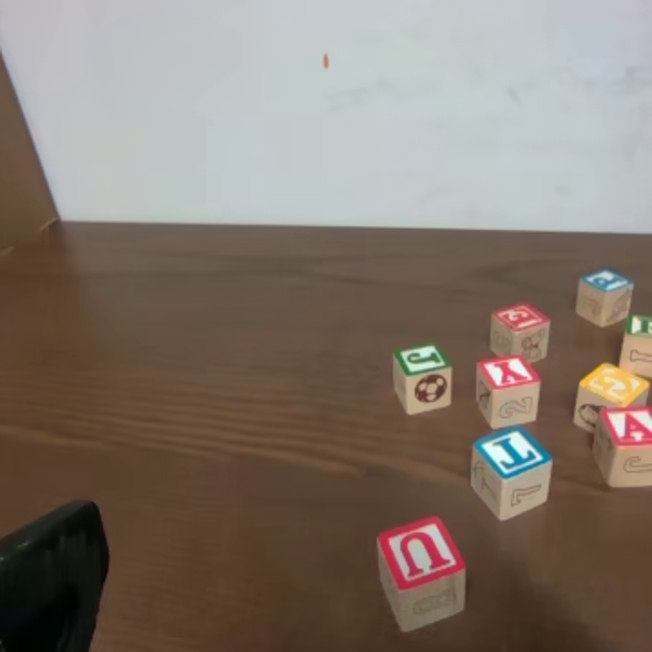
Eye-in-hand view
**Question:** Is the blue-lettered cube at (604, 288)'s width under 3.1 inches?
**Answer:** Yep.

